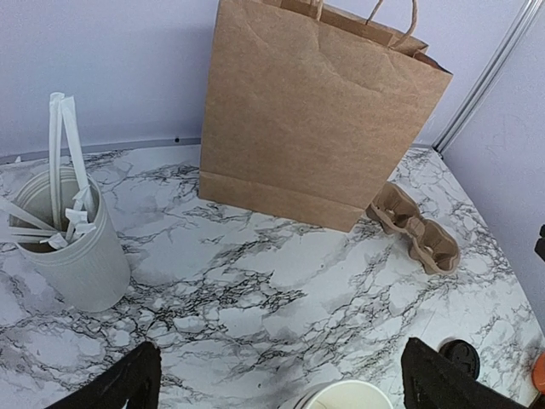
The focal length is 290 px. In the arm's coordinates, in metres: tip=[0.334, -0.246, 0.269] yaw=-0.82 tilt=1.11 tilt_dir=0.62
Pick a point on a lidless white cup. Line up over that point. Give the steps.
Lidless white cup: pixel (354, 394)
Going straight down, the gripper lands at: (224, 388)
Offset right in the picture ≈ 0.104 m
Offset up in the picture ≈ -0.012 m
Picture right, in the arm's axes = (cos(yaw), sin(yaw)) = (cos(-0.82), sin(-0.82)) = (0.682, -0.731)
Picture up, in the arm's axes = (-sin(yaw), cos(yaw)) = (0.731, 0.682)
Move = offset right * picture right + offset up * picture up = 0.104 * (0.682, -0.731) + (-0.012) * (0.731, 0.682) = (0.062, -0.084) m
New position = tip + move = (0.334, -0.246) + (0.062, -0.084) = (0.396, -0.330) m
Length of the move = sqrt(0.062^2 + (-0.084)^2) = 0.104 m
Lined up already (within 0.02 m)? 0.104 >= 0.02, so no
